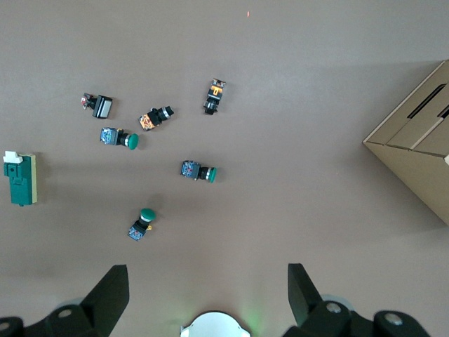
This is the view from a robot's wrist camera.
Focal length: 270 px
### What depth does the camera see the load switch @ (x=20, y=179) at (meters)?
0.630 meters

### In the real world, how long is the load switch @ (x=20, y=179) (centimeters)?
12.7 centimeters

